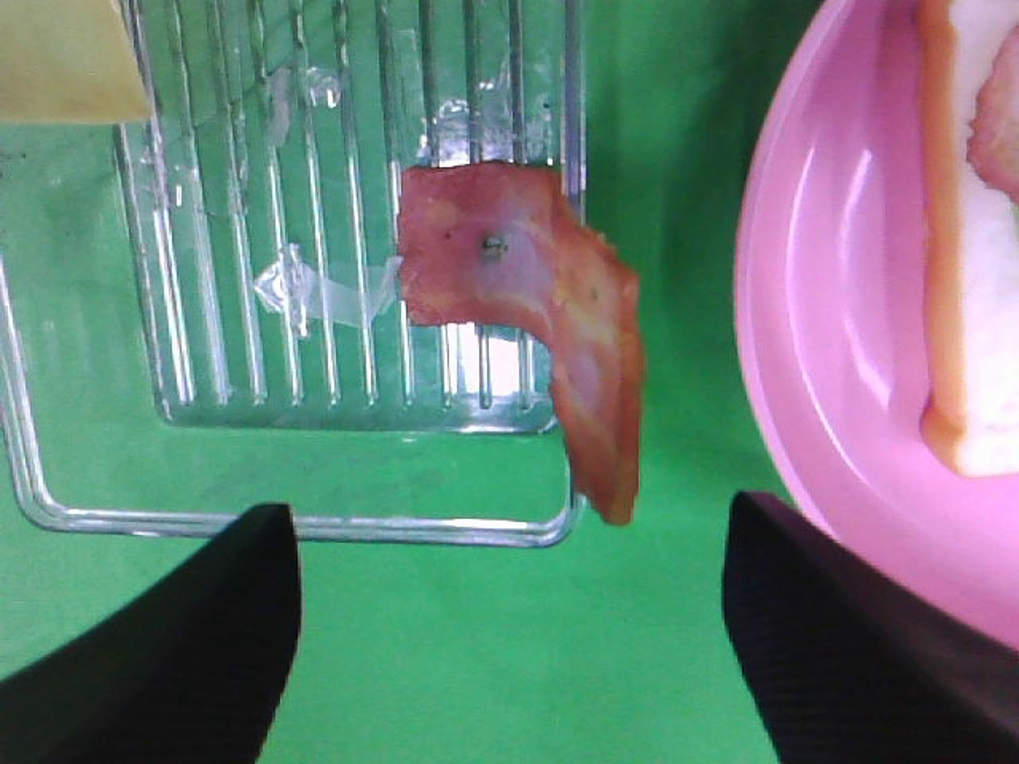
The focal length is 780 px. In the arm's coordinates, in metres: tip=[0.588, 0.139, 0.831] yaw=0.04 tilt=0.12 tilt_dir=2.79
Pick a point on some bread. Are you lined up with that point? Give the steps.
Bread: at (972, 298)
Spot straight below the gripper: (540, 353)
Offset right in the picture ≈ 0.095 m
Offset up in the picture ≈ 0.026 m
Picture right, in the arm's axes = (cos(yaw), sin(yaw)) = (cos(0.04), sin(0.04)) = (0.999, 0.040)
Picture up, in the arm's axes = (-sin(yaw), cos(yaw)) = (-0.040, 0.999)
Move = offset right × picture right + offset up × picture up = 0.095 × (0.999, 0.040) + 0.026 × (-0.040, 0.999) = (0.094, 0.030) m
New position = tip + move = (0.588, 0.139) + (0.094, 0.030) = (0.682, 0.169) m
Length of the move = √(0.094² + 0.030²) = 0.099 m
Lined up (within 0.02 m)? 0.099 ≥ 0.02, so no
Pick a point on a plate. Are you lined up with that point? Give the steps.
Plate: at (830, 253)
Spot straight below the gripper: (540, 353)
Offset right in the picture ≈ 0.068 m
Offset up in the picture ≈ 0.032 m
Picture right, in the arm's axes = (cos(yaw), sin(yaw)) = (cos(0.04), sin(0.04)) = (0.999, 0.040)
Picture up, in the arm's axes = (-sin(yaw), cos(yaw)) = (-0.040, 0.999)
Move = offset right × picture right + offset up × picture up = 0.068 × (0.999, 0.040) + 0.032 × (-0.040, 0.999) = (0.067, 0.035) m
New position = tip + move = (0.588, 0.139) + (0.067, 0.035) = (0.655, 0.174) m
Length of the move = √(0.067² + 0.035²) = 0.076 m
Lined up (within 0.02 m)? 0.076 ≥ 0.02, so no
